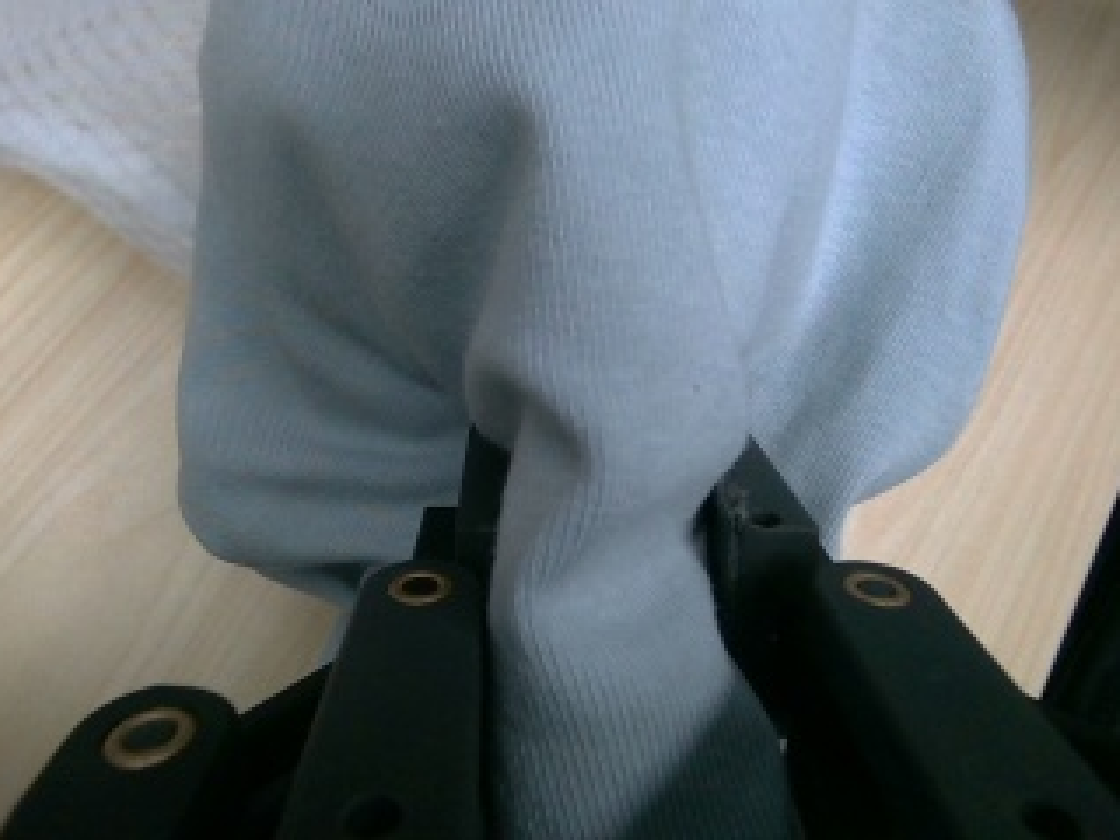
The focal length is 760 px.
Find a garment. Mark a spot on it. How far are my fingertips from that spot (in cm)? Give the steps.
Where the fingertips would meet: at (600, 470), depth: about 11.4 cm
Garment: at (600, 211), depth: about 7.2 cm
Forward = object depth - fingertip depth = 7.2 - 11.4 = -4.2 cm
Right of the fingertips: about -0.4 cm
Down from the fingertips: about -2.7 cm
Distance = sqrt(forward^2 + right^2 + down^2) = sqrt((-4.2)^2 + (-0.4)^2 + (-2.7)^2) = 5.0 cm
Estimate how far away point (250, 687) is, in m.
0.192
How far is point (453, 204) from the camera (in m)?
0.084
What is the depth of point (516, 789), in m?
0.067
